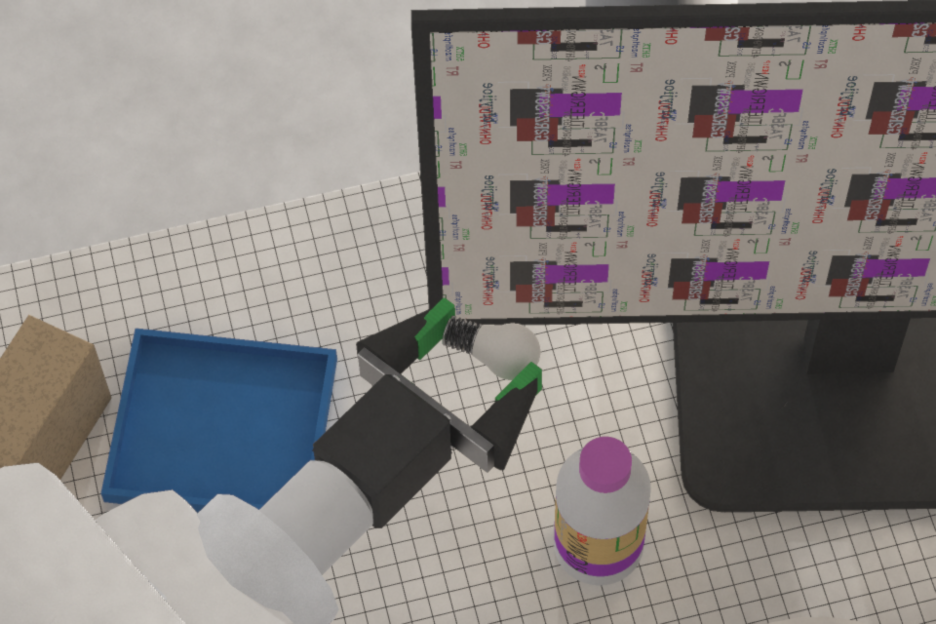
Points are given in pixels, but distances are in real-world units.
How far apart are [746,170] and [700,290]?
138 mm

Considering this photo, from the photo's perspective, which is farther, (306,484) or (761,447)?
(761,447)

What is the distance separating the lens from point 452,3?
2.69 metres

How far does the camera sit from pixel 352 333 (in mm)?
1614

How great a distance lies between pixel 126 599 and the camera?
1103 millimetres

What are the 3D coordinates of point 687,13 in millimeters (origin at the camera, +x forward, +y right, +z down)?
(1210, 106, -144)

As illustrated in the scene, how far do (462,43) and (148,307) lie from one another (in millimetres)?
467

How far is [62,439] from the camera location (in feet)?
5.07

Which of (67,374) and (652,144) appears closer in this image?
(652,144)

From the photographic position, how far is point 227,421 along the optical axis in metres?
1.58

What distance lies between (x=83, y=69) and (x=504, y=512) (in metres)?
1.25

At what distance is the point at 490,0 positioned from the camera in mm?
2694

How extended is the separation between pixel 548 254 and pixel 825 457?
0.26 metres

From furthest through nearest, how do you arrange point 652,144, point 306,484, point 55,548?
point 652,144, point 306,484, point 55,548

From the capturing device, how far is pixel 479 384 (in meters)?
1.60

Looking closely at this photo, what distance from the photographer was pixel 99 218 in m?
2.58

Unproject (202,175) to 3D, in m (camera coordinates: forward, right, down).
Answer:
(2.599, -0.276, -0.141)
